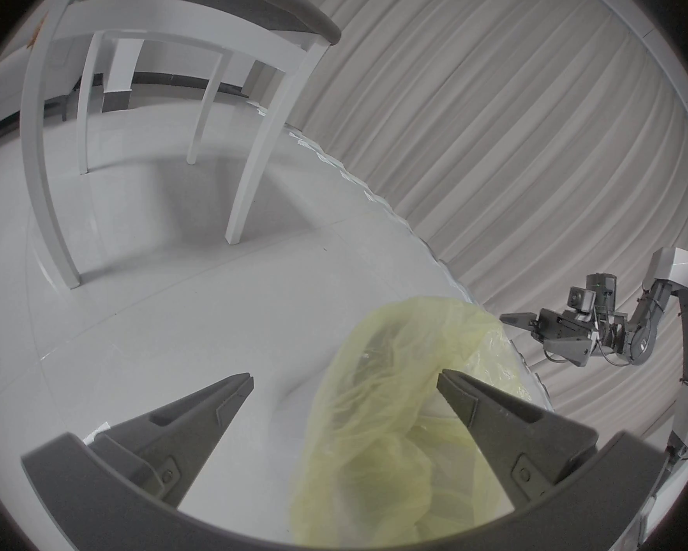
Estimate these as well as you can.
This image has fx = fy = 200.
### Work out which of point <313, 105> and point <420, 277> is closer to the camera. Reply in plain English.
Point <420, 277>, by the look of it.

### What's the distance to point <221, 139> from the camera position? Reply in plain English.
68.8 cm.

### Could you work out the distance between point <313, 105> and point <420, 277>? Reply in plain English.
That's roughly 139.3 cm.

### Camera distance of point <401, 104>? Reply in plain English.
That's 96.2 cm.

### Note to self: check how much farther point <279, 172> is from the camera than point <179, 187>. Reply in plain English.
It's 35.2 cm farther away.

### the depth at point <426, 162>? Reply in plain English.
About 105.1 cm.

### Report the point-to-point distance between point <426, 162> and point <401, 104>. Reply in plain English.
I get 39.2 cm.

